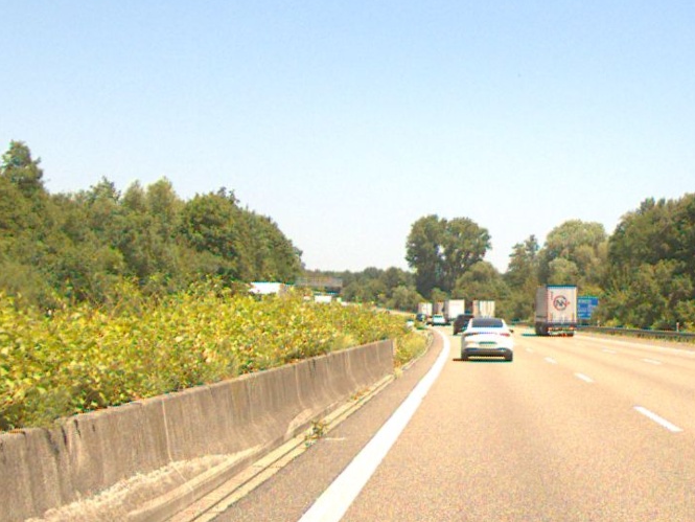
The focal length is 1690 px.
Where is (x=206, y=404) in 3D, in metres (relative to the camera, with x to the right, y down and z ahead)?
(-1.30, 1.27, 15.91)

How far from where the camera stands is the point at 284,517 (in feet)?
42.7

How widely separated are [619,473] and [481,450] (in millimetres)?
3111

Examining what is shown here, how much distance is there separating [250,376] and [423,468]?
322cm

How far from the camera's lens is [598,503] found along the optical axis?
1414 centimetres

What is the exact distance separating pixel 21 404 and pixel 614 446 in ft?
37.8

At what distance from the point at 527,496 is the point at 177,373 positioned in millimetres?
3233

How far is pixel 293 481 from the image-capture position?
1580 centimetres

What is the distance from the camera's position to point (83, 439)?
1109cm

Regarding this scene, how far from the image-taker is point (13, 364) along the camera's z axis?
9970 mm

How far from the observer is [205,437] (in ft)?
51.2

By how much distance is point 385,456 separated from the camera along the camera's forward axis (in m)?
18.8

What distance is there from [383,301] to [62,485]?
38.7 m

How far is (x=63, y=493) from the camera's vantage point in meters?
10.4

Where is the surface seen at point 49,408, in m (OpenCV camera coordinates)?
(-1.79, 0.85, 10.48)

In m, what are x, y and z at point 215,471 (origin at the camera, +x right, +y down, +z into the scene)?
(-1.16, 1.78, 15.17)

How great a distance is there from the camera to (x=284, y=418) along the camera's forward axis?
21124 millimetres
